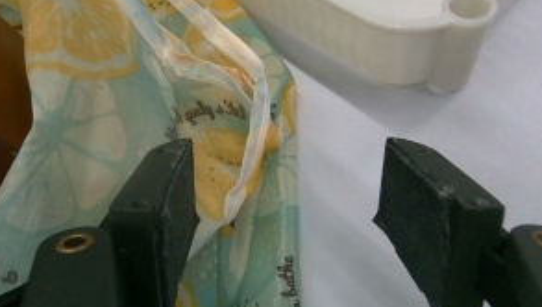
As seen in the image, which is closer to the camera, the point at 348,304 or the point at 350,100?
the point at 348,304

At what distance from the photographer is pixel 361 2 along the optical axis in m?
0.190

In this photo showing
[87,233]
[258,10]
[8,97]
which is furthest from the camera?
[258,10]

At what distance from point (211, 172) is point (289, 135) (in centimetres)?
4.1

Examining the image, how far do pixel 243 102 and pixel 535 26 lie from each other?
12.9 centimetres

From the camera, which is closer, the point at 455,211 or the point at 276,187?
the point at 455,211

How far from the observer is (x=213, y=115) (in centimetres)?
14.4

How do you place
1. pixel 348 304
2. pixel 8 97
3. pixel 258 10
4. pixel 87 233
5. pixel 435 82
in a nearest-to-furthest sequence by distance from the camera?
pixel 87 233
pixel 8 97
pixel 348 304
pixel 435 82
pixel 258 10

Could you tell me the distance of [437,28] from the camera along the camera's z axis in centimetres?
13.1

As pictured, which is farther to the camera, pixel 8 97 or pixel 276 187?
pixel 276 187

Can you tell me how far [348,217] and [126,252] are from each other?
9.2 cm

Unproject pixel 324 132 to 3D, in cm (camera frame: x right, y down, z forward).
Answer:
(2.2, -0.9, 16.3)

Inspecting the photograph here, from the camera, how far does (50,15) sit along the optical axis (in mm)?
106

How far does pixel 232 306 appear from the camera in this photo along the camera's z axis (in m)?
0.130

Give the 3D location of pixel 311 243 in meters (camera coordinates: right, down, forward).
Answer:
(0.014, 0.032, 0.142)

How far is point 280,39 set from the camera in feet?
0.624

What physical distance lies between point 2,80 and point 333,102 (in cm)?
11.7

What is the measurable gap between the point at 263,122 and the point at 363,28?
0.053 meters

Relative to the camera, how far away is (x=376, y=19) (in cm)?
13.8

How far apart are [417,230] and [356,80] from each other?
0.102m

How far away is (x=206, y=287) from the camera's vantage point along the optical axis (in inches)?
4.62

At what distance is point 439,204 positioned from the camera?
74 millimetres

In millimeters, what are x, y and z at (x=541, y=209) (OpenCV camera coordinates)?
(88, 18, 131)
